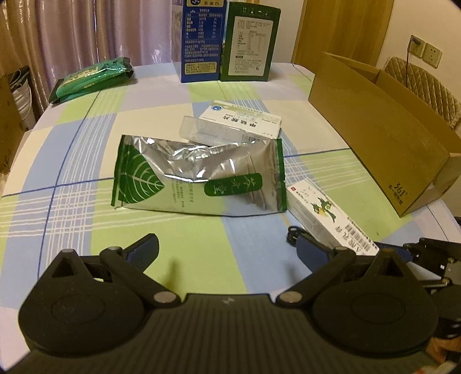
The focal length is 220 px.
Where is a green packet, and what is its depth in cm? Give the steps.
Location: (236, 179)
Edges: (198, 213), (200, 144)
Apparent span = √((200 - 198)² + (213 - 144)²) = 69 px
Actual span ≈ 7.2 cm
Depth = focal length × actual span / apparent span = 220 × 7.2 / 69 = 23.0 cm
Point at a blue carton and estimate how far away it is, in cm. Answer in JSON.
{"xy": [197, 21], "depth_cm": 34.7}
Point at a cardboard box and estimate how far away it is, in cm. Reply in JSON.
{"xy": [402, 142], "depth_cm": 23.1}
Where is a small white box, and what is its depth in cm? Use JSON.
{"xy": [313, 208], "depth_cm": 21.8}
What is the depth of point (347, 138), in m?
0.358
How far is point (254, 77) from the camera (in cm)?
48.6
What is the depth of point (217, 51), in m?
0.417
